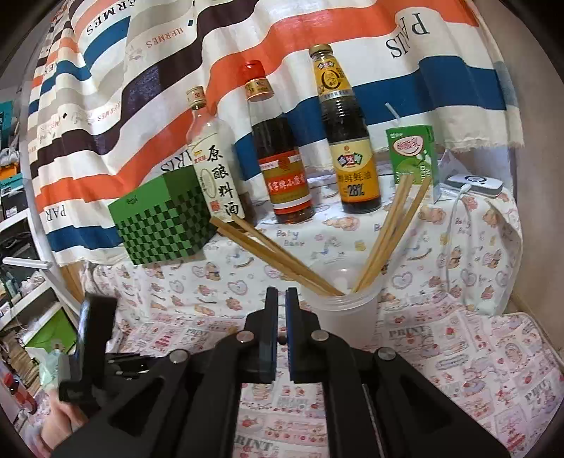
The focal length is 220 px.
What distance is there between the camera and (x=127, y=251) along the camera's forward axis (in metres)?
0.342

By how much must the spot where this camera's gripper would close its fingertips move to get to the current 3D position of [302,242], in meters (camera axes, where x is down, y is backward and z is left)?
(-0.031, -0.160, -0.028)

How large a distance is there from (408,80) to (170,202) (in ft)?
1.298

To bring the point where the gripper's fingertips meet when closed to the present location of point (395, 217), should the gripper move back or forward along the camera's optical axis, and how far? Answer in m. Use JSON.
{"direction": "forward", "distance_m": 0.089}

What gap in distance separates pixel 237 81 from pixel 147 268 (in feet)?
1.249

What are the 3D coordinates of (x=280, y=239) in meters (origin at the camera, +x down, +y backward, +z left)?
(0.002, -0.294, 0.001)

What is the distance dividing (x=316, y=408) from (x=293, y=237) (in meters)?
0.216

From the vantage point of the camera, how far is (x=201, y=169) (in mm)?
304

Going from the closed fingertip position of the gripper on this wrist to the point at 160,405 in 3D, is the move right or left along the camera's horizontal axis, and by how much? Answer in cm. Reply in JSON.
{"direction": "left", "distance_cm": 3.5}

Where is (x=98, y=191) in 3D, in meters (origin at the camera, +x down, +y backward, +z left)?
(-0.105, -0.352, 0.413)

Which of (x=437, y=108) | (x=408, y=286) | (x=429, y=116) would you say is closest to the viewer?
(x=437, y=108)

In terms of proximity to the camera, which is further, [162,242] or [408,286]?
[162,242]

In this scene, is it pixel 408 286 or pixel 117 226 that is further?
pixel 117 226

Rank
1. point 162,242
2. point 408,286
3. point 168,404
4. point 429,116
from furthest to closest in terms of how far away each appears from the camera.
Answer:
point 162,242 → point 408,286 → point 429,116 → point 168,404

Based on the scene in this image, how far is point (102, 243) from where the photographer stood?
1.319ft

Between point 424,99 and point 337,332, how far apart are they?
33.9cm

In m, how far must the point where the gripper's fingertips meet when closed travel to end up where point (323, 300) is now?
0.096

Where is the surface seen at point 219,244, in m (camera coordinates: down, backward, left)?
(0.010, -0.321, 0.093)

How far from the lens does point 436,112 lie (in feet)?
0.586

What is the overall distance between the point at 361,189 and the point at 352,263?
0.100 meters

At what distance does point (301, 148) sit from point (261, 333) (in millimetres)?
285

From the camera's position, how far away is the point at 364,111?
0.858 feet

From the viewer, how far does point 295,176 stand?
288 millimetres

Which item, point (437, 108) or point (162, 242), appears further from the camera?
point (162, 242)

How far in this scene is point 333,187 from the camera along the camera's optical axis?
0.361 m

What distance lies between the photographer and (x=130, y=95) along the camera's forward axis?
26.0 cm

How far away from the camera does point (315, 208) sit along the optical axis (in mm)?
347
